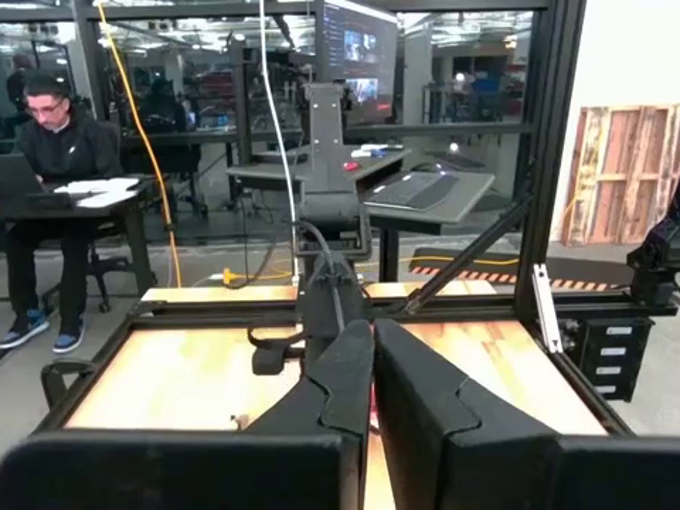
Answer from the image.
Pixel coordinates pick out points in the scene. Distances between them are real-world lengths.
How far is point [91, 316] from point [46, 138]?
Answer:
1.0 metres.
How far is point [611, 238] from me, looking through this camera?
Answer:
3.7 metres.
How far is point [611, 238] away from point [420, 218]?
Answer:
3.1 metres.
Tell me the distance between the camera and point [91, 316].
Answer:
2.5 metres.
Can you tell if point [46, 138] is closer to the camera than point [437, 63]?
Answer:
Yes.
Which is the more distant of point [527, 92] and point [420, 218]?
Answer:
Point [527, 92].
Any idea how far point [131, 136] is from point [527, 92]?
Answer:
3.0 metres.
